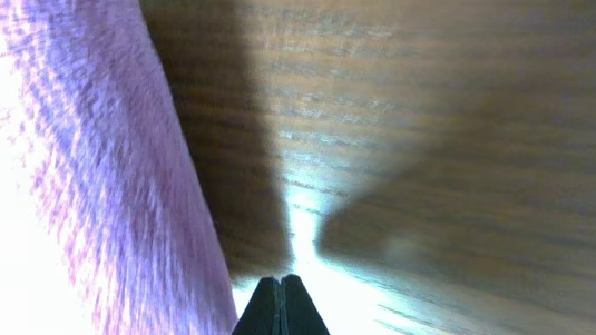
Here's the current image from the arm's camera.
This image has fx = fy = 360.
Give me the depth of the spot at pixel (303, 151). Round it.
11 cm from the camera.
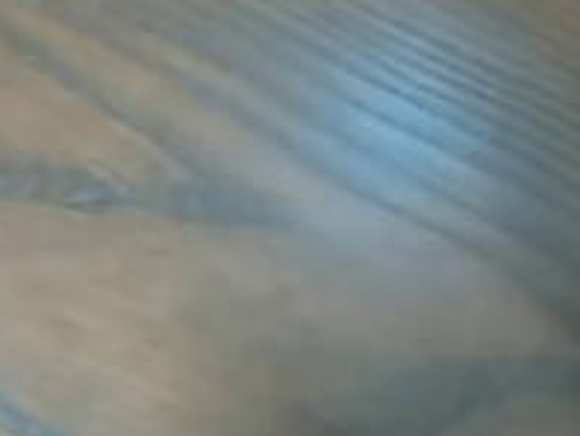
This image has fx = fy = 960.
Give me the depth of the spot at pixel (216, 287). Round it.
20 cm from the camera.
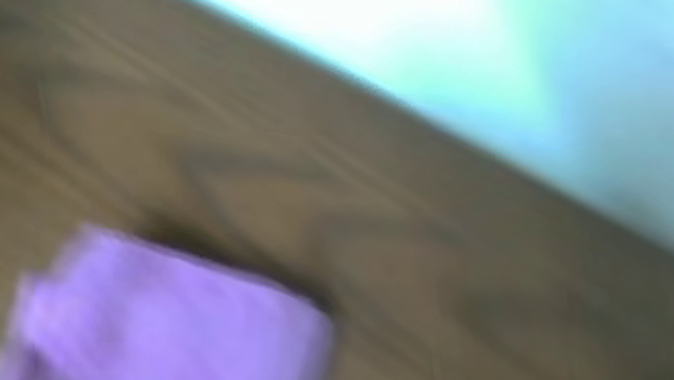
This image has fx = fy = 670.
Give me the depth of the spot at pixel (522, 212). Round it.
45 cm from the camera.
